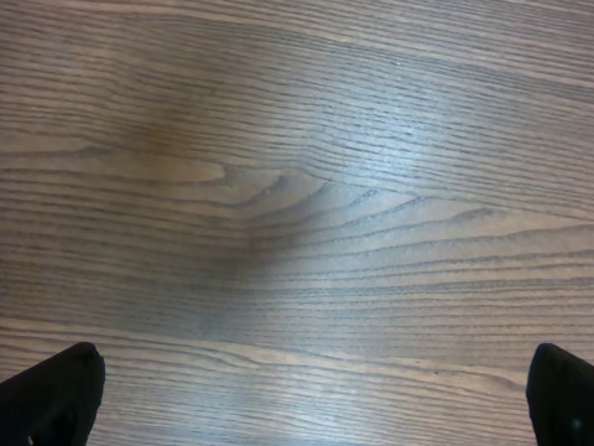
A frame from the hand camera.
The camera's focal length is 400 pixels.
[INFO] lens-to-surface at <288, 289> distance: 28 centimetres
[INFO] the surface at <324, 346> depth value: 29 centimetres
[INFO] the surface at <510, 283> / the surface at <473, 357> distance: 6 centimetres
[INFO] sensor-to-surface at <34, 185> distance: 26 centimetres
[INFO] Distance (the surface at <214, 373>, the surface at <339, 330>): 9 centimetres
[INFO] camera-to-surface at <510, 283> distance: 29 centimetres
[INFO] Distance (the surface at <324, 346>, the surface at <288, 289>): 5 centimetres
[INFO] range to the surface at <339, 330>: 29 centimetres
